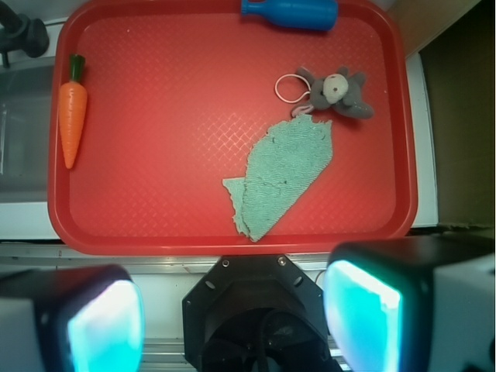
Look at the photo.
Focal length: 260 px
### If you covered the left half of this photo with your hand, would most of the red tray near (x=156, y=217) still be visible?
No

### Suppose you stand behind the camera facing the same way. Which shoulder, left or right, is the red tray near (x=156, y=217) farther from?
Right

### In a coordinate system for this image where y increases upward, would the rag get a lower y value than the blue bottle near (x=291, y=13)?
Yes

